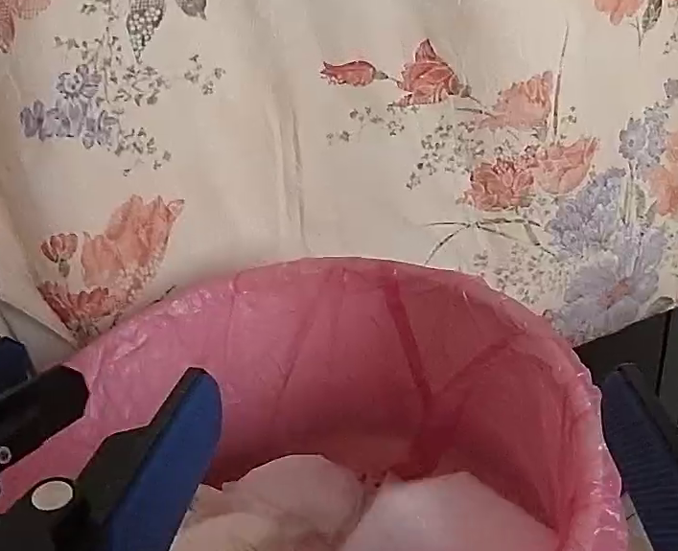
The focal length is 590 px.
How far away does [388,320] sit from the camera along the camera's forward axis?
291 millimetres

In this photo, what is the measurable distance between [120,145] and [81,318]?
0.10 metres

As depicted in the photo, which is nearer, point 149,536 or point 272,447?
point 149,536

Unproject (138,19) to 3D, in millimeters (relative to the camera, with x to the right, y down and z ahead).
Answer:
(-110, -132, 281)

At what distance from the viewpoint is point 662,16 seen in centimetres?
39.8

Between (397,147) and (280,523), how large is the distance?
0.24 meters

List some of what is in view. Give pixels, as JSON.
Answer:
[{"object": "pink bag", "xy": [600, 456]}]

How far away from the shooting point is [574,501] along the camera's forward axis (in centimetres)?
15.4

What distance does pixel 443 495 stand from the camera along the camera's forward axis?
223mm

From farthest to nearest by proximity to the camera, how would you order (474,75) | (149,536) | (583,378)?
(474,75)
(583,378)
(149,536)

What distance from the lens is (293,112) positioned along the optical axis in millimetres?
342

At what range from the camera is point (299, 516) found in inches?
10.43

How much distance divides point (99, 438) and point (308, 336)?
121 mm

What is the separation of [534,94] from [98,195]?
28.6 centimetres

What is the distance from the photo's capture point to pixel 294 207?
369 mm

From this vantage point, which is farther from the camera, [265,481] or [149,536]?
[265,481]

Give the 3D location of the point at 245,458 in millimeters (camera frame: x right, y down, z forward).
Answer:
(-57, 110, 341)

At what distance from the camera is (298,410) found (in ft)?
1.10
